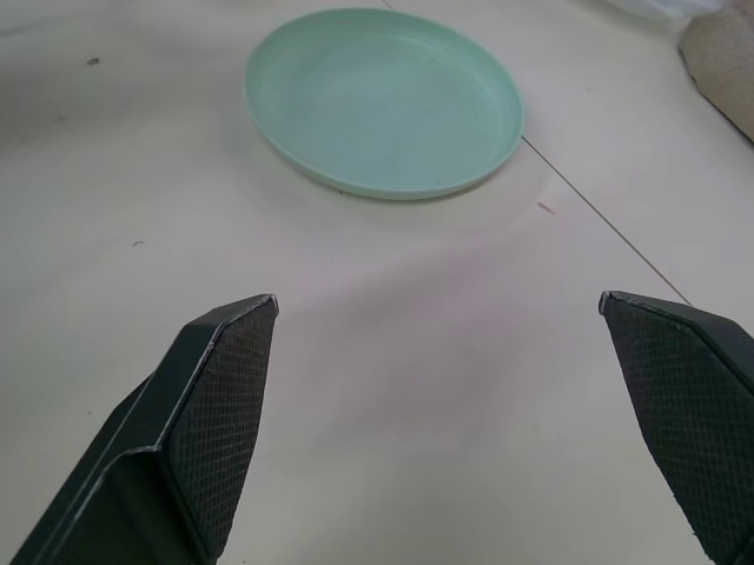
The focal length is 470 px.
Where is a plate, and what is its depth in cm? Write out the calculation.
Location: (385, 105)
Edge pixels: (245, 84), (523, 124)
Apparent size = √((523 − 245)² + (124 − 84)²) = 281 px
Real size ≈ 20.2 cm
Distance from the camera = focal length × real size / apparent size = 470 × 20.2 / 281 = 33.8 cm
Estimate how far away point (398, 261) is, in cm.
27.5
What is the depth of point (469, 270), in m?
0.280
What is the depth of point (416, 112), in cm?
34.9
